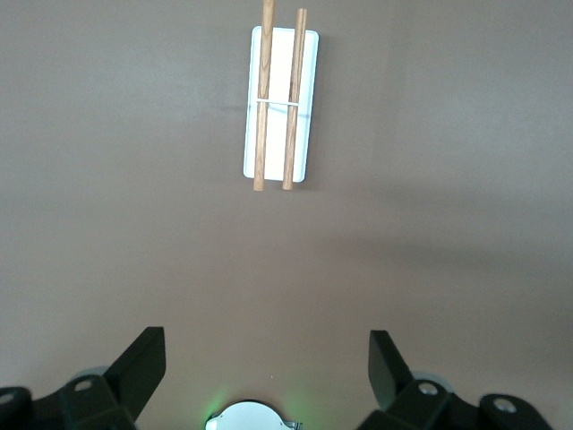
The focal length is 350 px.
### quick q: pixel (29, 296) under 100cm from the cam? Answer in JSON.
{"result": true}

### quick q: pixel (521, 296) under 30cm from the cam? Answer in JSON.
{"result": false}

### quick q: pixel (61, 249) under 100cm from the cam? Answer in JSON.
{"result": true}

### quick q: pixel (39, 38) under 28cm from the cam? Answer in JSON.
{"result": false}

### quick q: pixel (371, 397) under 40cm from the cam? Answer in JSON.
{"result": false}

